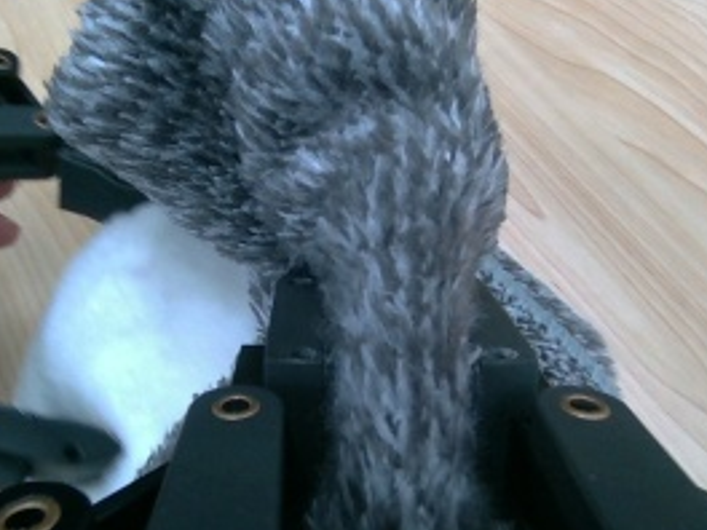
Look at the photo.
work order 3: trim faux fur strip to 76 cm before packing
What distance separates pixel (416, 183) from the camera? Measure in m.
0.079

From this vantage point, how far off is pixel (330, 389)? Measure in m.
0.076

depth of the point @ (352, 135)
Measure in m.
0.083

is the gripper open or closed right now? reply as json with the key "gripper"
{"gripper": "closed"}

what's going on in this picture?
a black gripper has a fuzzy grey thing between its jaws, with a soft white fluffy part beside it, over a light wood-grain surface.

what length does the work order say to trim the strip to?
76 cm

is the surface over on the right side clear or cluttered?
mostly clear

